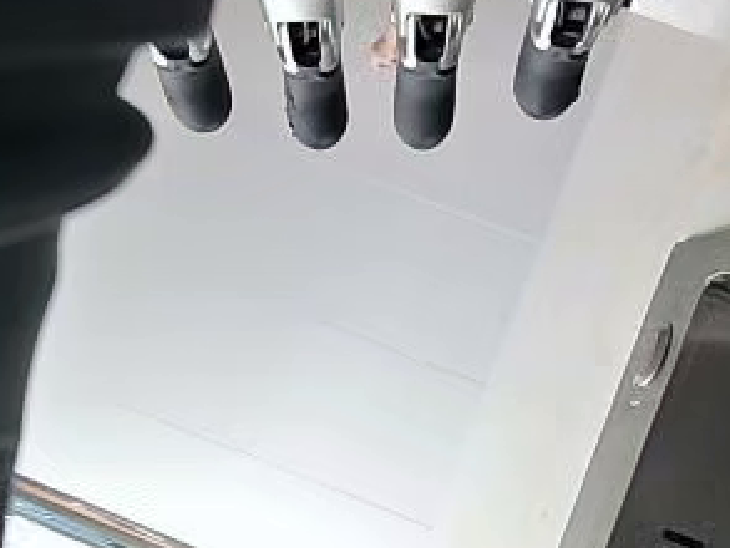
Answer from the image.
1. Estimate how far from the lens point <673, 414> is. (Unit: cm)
37.1 cm
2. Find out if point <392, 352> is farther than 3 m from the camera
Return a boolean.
False
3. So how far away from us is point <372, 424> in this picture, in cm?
130.7 cm
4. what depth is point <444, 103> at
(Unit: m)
0.176 m
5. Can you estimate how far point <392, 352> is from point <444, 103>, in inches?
44.8 in
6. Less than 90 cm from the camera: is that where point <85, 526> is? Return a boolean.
True
